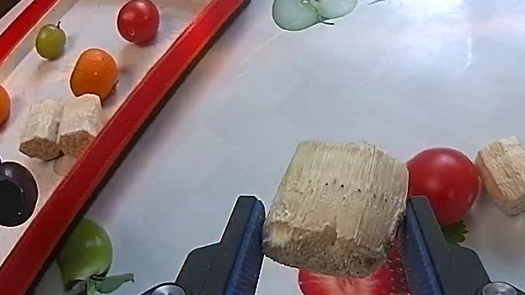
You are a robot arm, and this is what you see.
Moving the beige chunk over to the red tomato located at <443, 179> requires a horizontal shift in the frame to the right.
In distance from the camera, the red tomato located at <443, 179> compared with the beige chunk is farther.
